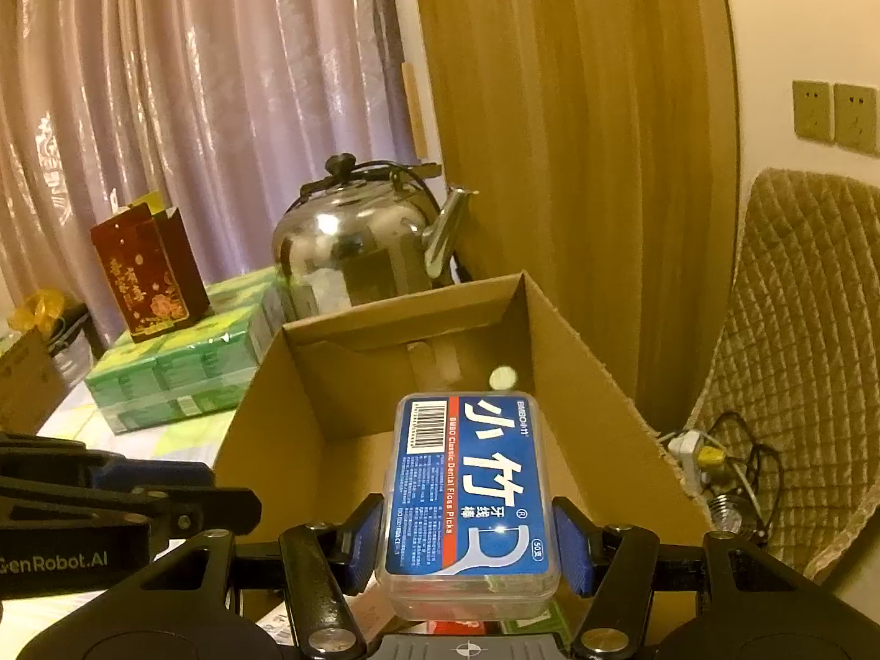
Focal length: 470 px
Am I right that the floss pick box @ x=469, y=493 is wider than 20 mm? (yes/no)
Yes
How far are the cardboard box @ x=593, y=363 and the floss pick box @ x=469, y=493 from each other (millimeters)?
141 mm
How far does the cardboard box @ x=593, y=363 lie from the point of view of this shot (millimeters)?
249 mm
